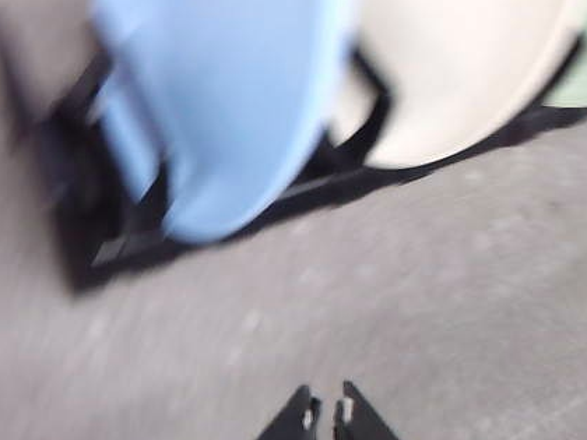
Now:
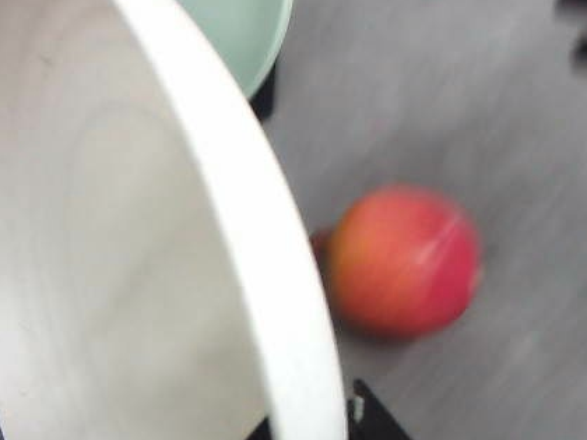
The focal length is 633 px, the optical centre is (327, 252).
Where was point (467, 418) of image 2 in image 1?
out of view
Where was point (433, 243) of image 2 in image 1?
out of view
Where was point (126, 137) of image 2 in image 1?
out of view
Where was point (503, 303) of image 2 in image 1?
out of view
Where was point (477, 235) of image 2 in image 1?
out of view
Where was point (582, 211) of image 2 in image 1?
out of view
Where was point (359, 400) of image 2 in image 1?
on the gripper
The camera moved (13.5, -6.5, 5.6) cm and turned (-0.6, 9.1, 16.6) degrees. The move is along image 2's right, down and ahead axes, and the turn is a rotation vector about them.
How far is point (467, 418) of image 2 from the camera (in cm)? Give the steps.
In image 1: out of view, so can't triangulate
Depth ≈ 33.6 cm
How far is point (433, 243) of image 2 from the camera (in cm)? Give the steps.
In image 1: out of view, so can't triangulate
Depth ≈ 31.4 cm
